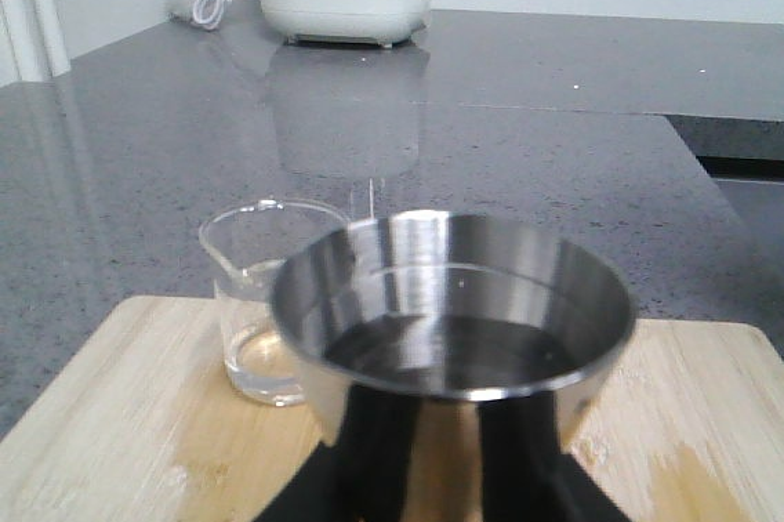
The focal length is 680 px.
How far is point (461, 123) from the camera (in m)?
0.607
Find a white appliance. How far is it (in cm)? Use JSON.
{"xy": [314, 10], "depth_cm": 82.5}
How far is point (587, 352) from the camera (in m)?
0.099
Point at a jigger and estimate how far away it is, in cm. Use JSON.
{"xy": [456, 339], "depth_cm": 11.4}
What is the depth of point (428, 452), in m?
0.076
